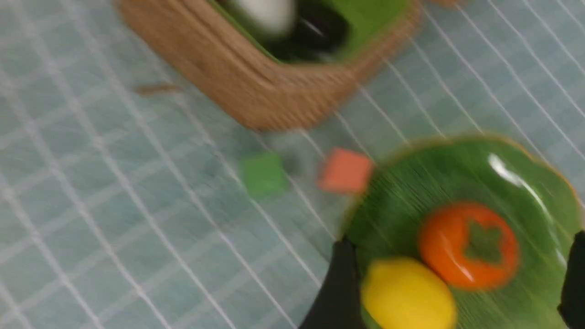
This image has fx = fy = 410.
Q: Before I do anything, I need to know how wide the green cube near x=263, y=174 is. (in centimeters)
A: 4.0 cm.
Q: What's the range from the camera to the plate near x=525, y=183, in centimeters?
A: 41.3 cm.
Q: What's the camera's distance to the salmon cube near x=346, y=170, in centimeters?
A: 37.9 cm.
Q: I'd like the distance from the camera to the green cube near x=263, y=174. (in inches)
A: 14.4 in.
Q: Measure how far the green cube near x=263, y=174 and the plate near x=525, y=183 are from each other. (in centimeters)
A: 26.0 cm.
